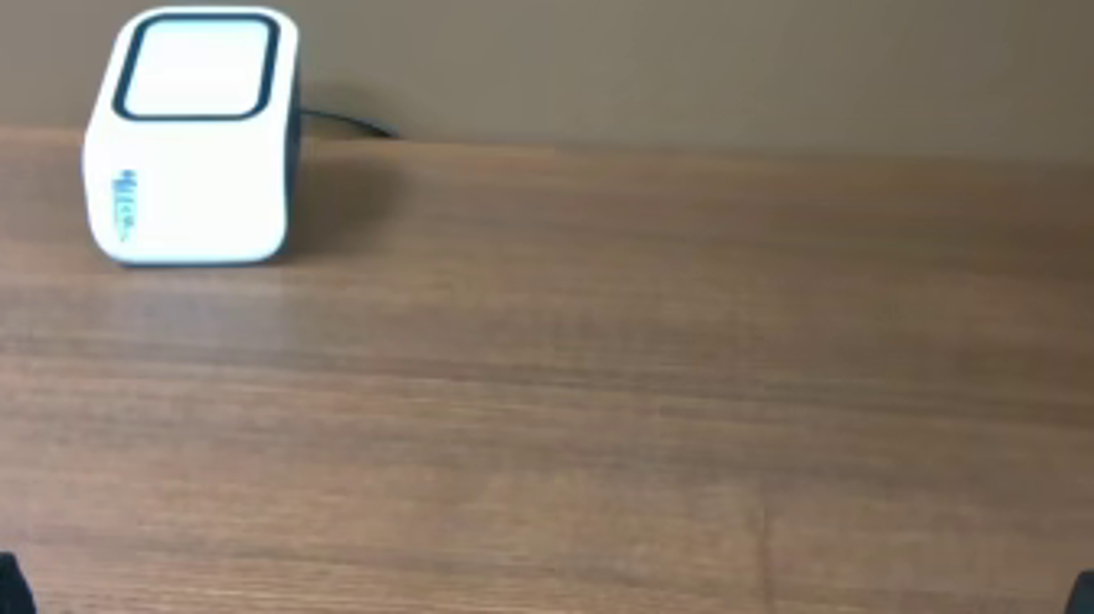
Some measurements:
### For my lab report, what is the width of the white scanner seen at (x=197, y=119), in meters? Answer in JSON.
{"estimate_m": 0.094}

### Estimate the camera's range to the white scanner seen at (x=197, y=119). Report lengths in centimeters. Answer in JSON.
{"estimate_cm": 48.5}

